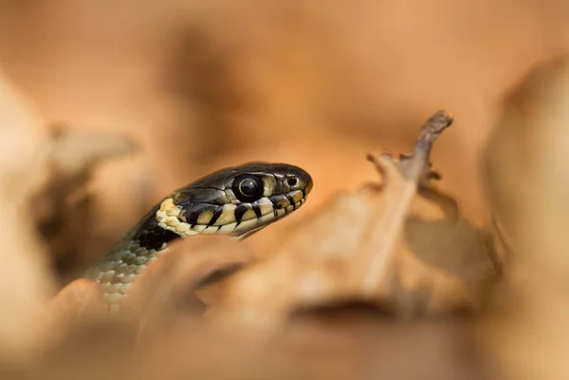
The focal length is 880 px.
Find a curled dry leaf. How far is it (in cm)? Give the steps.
Position in the image: (374, 251)
Opposite edges: (214, 308), (468, 222)
Size in pixels = √((468 − 214)² + (308 − 222)²) = 268 px
Real size ≈ 3.6 cm
Depth = focal length × real size / size in pixels = 880 × 3.6 / 268 = 11.8 cm
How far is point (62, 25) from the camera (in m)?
0.15
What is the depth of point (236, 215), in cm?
12.1
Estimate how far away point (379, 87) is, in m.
0.15
